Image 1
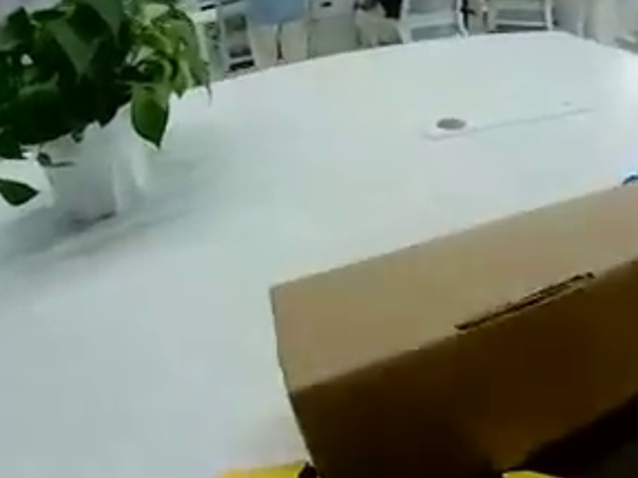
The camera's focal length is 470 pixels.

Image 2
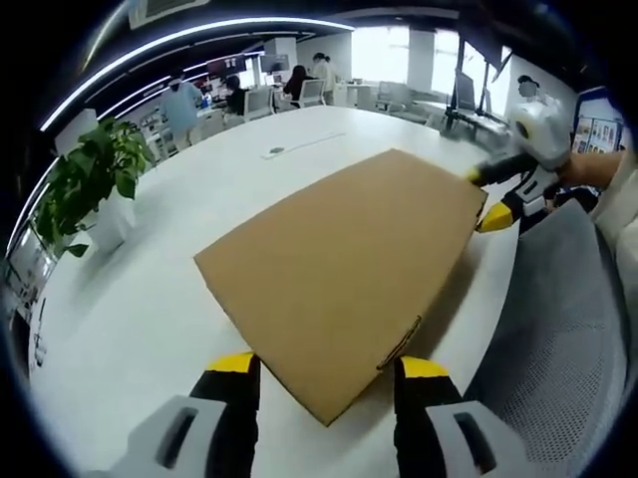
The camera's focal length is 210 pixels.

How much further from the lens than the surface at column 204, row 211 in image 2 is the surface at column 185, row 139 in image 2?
146.8 cm, approximately.
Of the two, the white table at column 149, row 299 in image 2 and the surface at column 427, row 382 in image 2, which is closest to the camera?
That would be the surface at column 427, row 382 in image 2.
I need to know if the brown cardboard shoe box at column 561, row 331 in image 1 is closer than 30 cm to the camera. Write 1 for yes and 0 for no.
1
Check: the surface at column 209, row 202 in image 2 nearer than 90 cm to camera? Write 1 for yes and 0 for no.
1
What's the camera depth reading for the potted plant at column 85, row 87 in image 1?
Depth: 44.1 cm.
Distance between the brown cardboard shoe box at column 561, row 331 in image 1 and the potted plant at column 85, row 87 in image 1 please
Best guess: 49.9 cm.
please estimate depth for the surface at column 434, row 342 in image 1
Depth: 9.7 cm.
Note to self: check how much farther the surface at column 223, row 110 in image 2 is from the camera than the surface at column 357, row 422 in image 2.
Roughly 186.7 cm farther from the camera.
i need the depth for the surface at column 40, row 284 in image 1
Somewhere near 47.4 cm.
